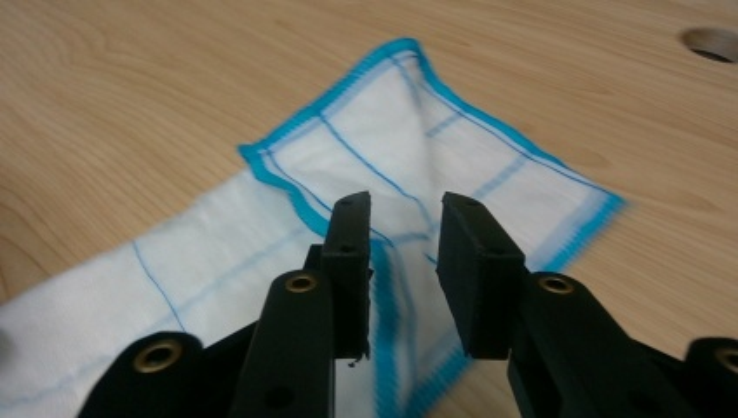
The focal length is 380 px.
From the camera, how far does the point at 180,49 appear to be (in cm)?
27.9

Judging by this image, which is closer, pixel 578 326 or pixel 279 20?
pixel 578 326

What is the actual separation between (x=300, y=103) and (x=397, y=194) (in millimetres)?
103

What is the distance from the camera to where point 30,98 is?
9.67 inches

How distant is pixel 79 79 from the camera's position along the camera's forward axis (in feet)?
0.848

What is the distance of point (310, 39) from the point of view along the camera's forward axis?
0.284 m

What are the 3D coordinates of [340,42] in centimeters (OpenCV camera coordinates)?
(-2.1, -12.3, 27.9)

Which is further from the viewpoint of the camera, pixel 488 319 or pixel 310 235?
pixel 310 235

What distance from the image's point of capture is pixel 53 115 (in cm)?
23.4

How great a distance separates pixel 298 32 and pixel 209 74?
0.077 metres

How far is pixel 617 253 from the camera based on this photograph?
0.164 metres

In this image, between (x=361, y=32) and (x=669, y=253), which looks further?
(x=361, y=32)

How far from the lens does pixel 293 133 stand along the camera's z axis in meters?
0.181

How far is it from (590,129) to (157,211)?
236mm

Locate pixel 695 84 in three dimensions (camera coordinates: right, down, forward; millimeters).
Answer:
(207, -79, 238)

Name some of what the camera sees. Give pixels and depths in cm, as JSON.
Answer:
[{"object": "cloth", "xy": [436, 164], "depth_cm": 19.6}]

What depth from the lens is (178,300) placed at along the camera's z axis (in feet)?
0.505

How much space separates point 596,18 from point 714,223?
0.198 meters
